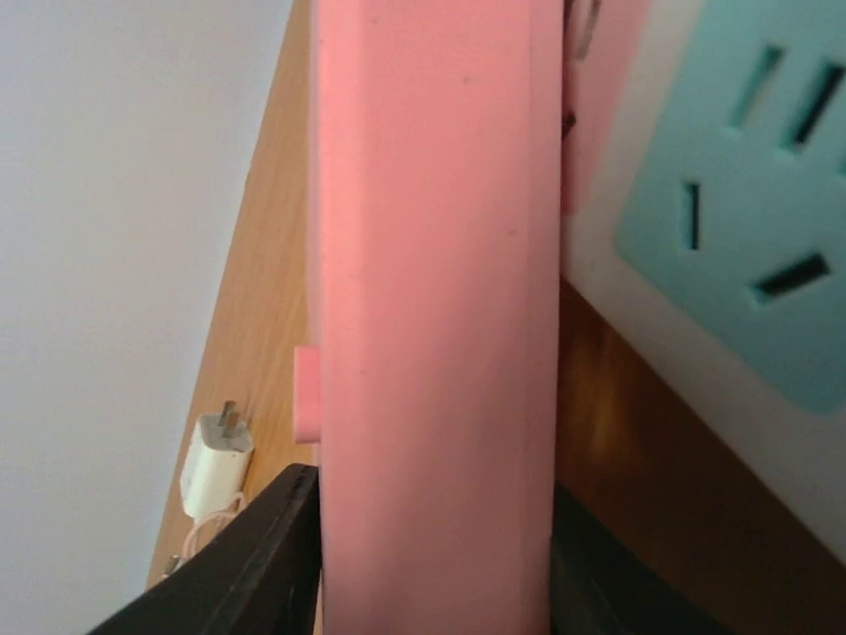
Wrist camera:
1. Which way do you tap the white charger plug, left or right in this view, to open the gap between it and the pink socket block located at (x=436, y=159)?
left
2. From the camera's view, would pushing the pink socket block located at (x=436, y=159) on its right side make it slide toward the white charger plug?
yes
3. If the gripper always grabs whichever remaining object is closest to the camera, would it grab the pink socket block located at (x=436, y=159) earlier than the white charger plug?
yes
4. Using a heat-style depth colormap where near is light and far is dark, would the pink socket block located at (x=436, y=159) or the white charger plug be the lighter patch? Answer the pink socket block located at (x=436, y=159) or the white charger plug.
the pink socket block
